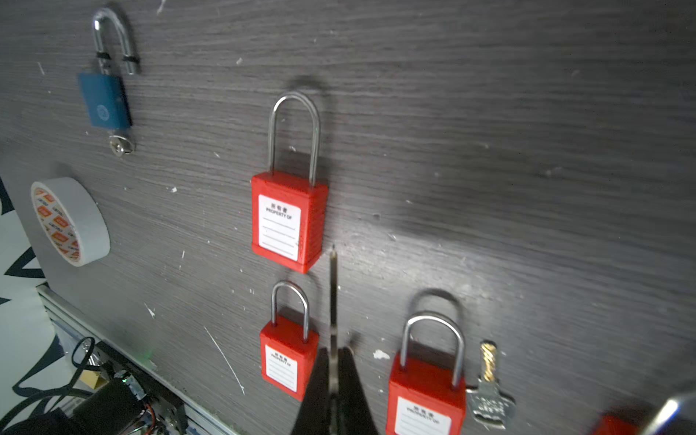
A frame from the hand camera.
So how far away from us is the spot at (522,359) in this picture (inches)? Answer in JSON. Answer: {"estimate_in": 5.0}
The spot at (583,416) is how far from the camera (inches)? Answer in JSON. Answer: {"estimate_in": 4.8}
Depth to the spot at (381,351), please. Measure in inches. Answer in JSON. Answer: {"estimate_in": 6.3}
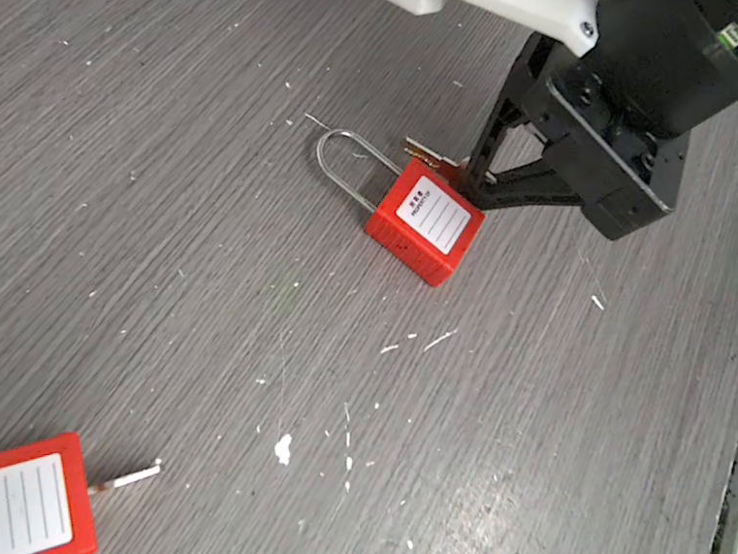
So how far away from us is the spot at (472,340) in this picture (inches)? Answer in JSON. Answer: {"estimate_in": 12.5}
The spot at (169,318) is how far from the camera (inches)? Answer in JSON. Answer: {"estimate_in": 10.6}
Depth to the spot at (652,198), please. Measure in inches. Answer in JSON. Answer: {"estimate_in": 9.1}
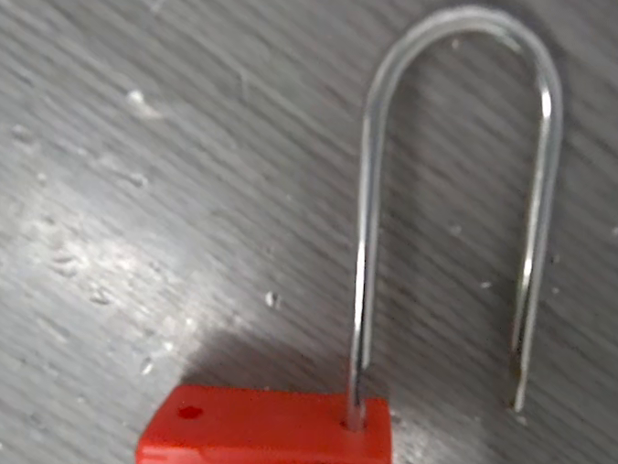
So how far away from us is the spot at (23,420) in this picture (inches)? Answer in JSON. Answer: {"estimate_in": 4.5}
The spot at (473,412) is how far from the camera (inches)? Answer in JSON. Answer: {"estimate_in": 4.1}
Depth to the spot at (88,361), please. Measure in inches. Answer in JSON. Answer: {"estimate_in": 4.3}
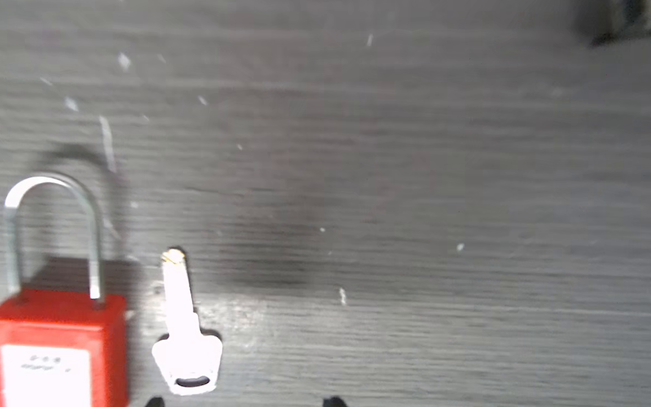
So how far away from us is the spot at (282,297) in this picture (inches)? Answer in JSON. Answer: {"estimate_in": 5.2}
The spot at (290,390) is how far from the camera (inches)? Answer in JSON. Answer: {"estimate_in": 5.5}
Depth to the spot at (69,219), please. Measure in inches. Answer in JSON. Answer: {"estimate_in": 4.3}
